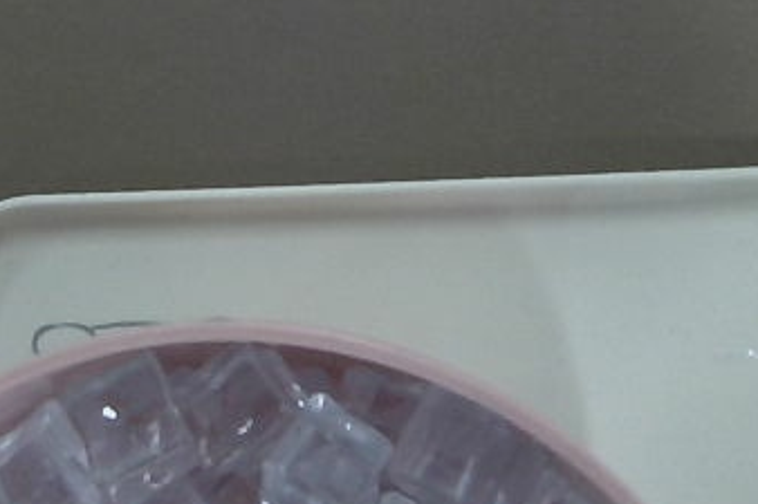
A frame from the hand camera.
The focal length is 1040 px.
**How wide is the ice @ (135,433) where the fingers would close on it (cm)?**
2 cm

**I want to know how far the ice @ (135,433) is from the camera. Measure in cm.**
22 cm

